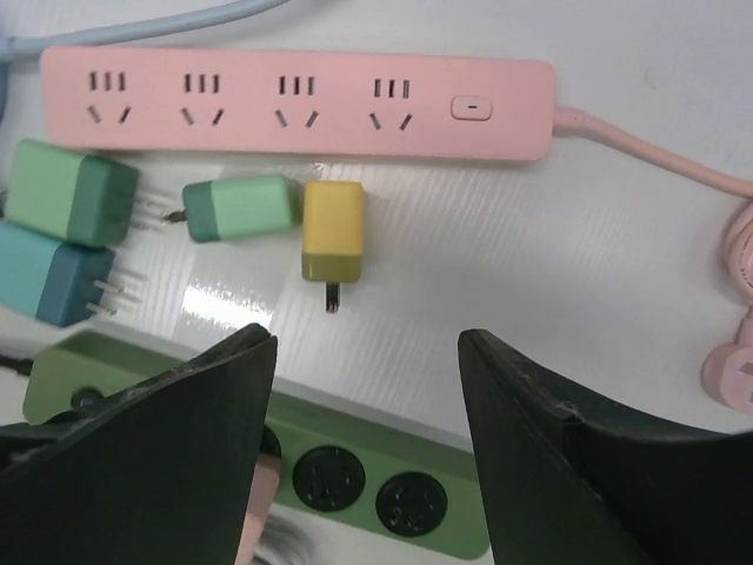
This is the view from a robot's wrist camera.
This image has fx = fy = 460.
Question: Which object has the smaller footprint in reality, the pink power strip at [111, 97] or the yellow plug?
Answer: the yellow plug

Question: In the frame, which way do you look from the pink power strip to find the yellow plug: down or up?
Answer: down

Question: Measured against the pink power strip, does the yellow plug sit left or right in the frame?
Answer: right

